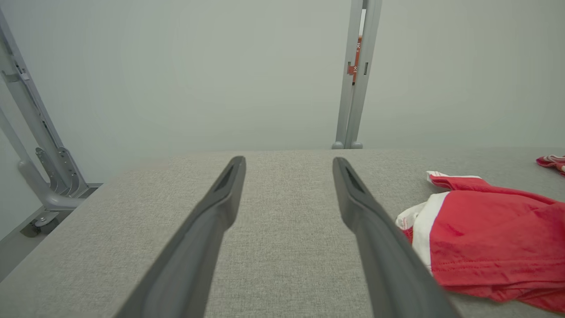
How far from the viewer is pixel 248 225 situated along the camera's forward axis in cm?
27.0

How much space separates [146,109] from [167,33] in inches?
9.89

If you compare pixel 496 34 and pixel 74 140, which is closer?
pixel 496 34

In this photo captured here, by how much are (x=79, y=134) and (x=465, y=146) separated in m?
1.378

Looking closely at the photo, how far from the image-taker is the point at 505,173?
36.0 centimetres

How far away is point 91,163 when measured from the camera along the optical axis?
0.791 meters

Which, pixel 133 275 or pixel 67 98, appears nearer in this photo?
pixel 133 275

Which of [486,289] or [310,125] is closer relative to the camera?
[486,289]

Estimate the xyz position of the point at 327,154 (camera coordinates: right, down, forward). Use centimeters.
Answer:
(9.0, -1.1, 43.4)

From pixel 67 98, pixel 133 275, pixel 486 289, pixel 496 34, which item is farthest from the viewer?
pixel 67 98

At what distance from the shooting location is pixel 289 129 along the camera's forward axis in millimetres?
736

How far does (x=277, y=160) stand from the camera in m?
0.409

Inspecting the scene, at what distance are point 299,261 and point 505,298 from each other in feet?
0.604

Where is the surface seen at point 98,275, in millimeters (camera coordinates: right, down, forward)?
(-192, 122, 221)

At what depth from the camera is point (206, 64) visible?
624 millimetres

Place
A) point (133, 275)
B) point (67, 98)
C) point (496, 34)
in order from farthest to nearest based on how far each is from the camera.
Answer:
point (67, 98), point (496, 34), point (133, 275)

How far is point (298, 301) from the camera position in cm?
19.7

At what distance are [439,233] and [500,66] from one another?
2.515ft

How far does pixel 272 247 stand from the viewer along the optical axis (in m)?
0.242

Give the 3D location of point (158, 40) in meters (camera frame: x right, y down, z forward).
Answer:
(-0.350, -0.334, 0.587)

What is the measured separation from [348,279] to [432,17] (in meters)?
0.708

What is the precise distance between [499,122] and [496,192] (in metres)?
0.722

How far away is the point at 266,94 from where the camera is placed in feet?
2.207
